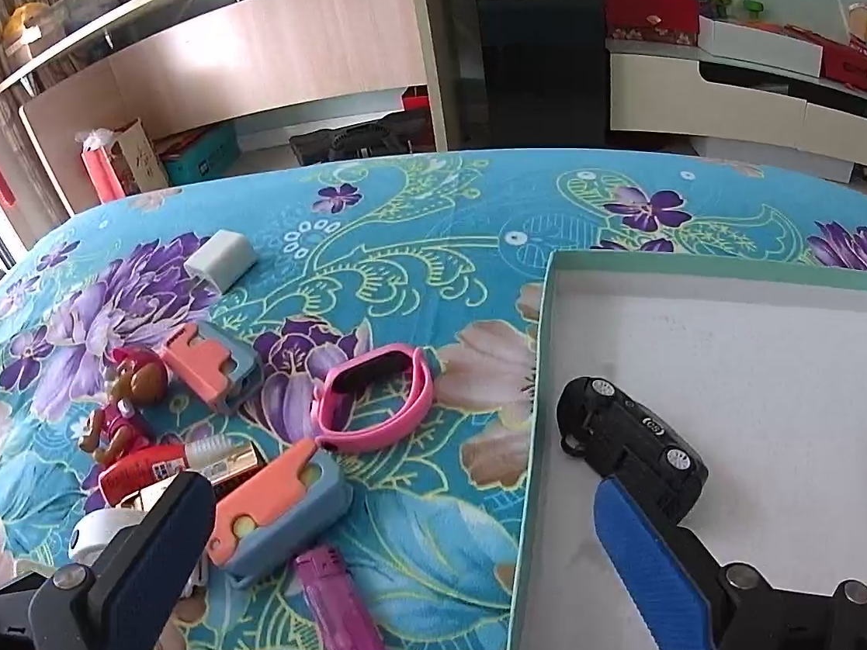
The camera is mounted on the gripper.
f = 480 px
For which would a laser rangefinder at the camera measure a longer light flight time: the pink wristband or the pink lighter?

the pink wristband

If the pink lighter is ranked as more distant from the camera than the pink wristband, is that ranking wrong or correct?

wrong

